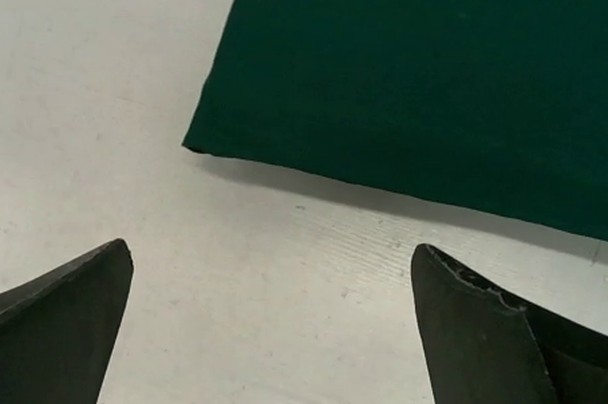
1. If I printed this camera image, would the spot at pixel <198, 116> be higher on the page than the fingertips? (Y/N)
Y
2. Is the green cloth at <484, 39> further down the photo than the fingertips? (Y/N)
N
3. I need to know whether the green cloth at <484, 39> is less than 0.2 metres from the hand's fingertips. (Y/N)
N
